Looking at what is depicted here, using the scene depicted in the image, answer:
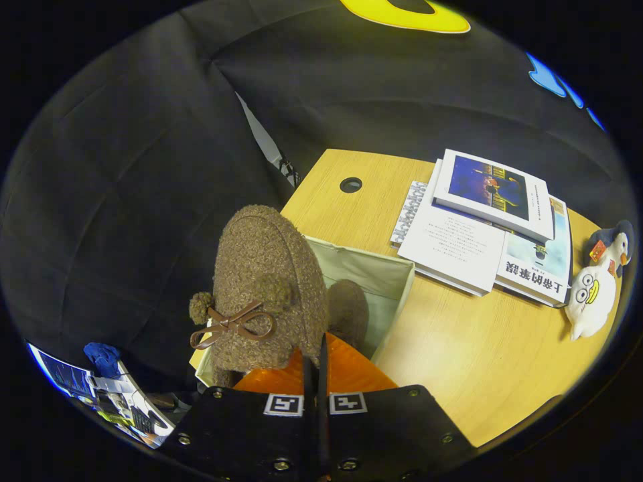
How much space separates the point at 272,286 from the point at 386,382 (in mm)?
80

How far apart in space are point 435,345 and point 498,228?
0.822 ft

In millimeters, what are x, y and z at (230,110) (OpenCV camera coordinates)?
(-337, -573, 639)

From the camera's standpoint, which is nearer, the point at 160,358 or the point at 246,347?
the point at 246,347

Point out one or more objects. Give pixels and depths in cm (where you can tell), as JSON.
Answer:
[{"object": "open pale fabric storage box", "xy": [392, 269], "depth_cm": 24.5}, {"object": "white plush bird", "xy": [595, 288]}, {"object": "wooden table", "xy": [471, 341], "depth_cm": 27.1}, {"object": "brown fuzzy shoe", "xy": [266, 281], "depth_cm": 11.6}]

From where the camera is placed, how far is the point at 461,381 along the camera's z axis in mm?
236

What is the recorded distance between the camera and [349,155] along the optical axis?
614 mm

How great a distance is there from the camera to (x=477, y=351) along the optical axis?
10.10 inches

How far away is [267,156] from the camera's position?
917 mm

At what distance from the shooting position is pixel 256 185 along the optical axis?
891 mm

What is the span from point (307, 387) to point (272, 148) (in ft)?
3.329

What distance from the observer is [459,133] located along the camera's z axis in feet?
1.383

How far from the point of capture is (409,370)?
0.932ft

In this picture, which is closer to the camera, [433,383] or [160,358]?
[433,383]

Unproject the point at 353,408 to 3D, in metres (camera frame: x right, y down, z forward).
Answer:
(0.012, 0.067, 0.055)

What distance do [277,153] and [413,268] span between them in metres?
0.930

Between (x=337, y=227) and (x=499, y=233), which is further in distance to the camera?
(x=337, y=227)

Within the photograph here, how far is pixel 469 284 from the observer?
0.267 metres
